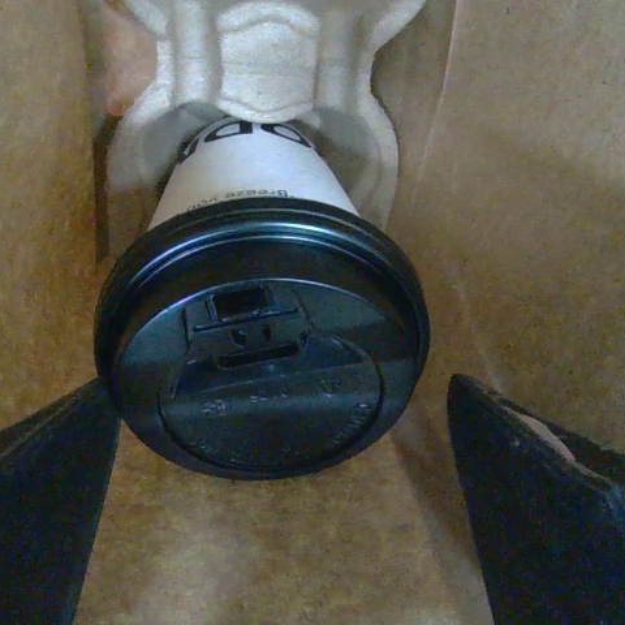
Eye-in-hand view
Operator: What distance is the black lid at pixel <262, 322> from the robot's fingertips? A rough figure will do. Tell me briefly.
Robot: About 0.03 meters.
